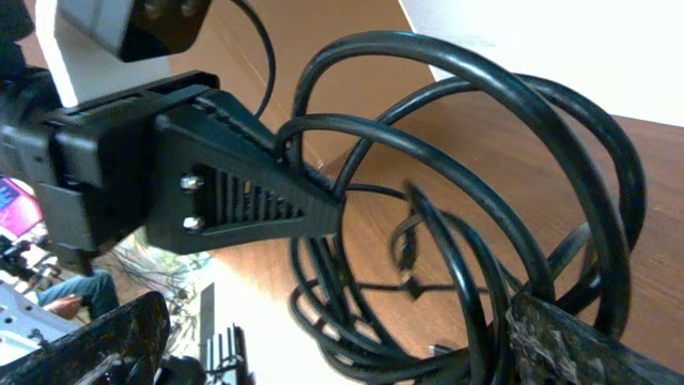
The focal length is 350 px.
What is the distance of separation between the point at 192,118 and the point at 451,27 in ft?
2.646

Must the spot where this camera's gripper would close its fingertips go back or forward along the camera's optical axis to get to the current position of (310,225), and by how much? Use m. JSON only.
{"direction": "forward", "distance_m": 0.053}

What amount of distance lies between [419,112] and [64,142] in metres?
0.896

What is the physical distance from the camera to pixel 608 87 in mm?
540

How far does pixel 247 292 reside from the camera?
2.457ft

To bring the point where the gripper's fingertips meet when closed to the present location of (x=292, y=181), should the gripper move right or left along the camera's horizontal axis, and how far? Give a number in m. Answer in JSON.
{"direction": "left", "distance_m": 0.019}

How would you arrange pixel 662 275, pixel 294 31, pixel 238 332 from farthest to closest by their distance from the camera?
1. pixel 294 31
2. pixel 238 332
3. pixel 662 275

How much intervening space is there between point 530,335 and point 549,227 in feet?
1.508

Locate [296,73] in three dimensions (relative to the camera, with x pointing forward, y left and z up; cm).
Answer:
(88.6, 10.9, 30.1)

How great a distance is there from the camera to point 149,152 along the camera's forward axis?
0.134 meters

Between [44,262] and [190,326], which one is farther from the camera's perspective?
[190,326]

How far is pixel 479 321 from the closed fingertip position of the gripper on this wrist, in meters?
0.042

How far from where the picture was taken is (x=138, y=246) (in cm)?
252.3

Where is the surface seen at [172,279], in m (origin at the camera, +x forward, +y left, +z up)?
(2.650, 1.279, -0.680)

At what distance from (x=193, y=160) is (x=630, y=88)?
633 mm

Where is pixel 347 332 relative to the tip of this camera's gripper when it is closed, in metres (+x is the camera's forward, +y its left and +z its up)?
(0.066, -0.004, -0.031)

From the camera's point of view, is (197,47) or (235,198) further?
(197,47)

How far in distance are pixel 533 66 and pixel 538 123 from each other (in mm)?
693

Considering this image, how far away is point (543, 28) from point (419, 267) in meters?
0.449

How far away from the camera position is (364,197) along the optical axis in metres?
0.771

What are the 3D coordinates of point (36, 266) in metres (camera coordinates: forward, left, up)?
(1.790, 1.576, -0.395)

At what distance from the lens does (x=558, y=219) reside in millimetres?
476

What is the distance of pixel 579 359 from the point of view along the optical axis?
68mm

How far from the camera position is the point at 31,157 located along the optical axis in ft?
0.358

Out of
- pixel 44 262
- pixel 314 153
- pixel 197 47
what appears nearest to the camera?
pixel 197 47

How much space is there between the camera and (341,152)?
39.30 inches

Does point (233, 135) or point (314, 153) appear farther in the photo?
point (314, 153)
